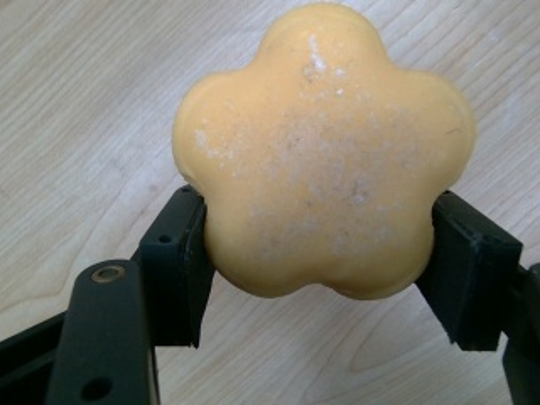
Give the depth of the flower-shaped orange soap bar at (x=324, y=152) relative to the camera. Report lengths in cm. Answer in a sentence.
The distance from the camera to the flower-shaped orange soap bar at (x=324, y=152) is 7.6 centimetres.
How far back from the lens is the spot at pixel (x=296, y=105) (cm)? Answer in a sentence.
The photo places the spot at pixel (x=296, y=105) at a depth of 7.5 centimetres.
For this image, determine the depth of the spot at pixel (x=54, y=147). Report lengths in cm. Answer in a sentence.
The spot at pixel (x=54, y=147) is at a depth of 16.1 centimetres.
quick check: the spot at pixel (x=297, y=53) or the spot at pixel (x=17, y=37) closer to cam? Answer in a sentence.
Between the spot at pixel (x=297, y=53) and the spot at pixel (x=17, y=37), the lens is nearest to the spot at pixel (x=297, y=53).
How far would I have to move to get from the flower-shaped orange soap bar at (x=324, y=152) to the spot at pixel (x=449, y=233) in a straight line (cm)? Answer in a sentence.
A straight line from the flower-shaped orange soap bar at (x=324, y=152) to the spot at pixel (x=449, y=233) would be 3.3 centimetres long.
